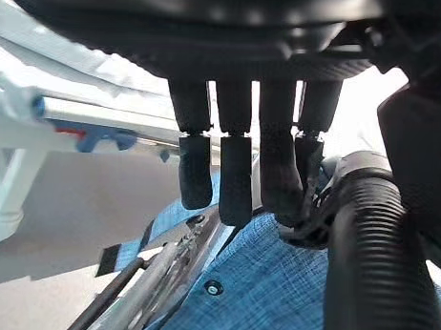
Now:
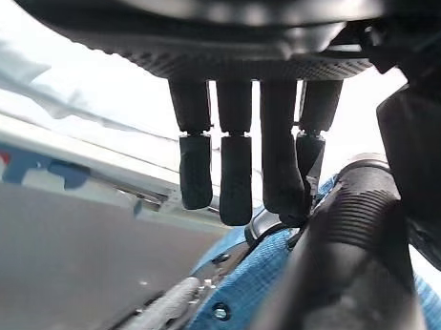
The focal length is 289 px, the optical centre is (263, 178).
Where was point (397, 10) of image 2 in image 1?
on the gripper
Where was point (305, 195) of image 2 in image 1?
on the gripper
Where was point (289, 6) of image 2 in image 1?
on the gripper
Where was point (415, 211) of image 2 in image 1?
on the gripper
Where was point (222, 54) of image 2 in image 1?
on the gripper
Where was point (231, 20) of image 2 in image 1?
on the gripper
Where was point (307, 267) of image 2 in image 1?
on the gripper
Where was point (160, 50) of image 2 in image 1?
on the gripper
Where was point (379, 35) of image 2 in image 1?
on the gripper
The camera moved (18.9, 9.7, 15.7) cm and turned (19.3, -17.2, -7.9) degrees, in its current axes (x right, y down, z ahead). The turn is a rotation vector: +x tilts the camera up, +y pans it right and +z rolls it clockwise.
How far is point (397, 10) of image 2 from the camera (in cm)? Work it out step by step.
Match in image 1: it moves with the camera, so can't triangulate
Estimated depth ~ 5.5 cm
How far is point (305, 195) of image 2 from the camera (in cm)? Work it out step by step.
Match in image 1: it moves with the camera, so can't triangulate
Estimated depth ~ 11.5 cm
